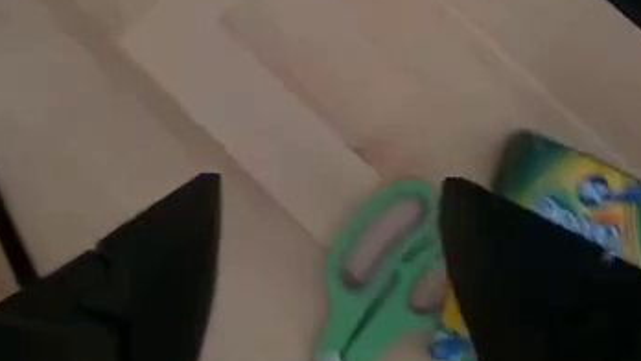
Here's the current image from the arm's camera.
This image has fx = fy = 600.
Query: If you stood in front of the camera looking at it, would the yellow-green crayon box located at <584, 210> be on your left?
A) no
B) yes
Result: B
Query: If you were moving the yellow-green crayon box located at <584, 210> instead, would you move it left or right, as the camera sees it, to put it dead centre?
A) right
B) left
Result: B
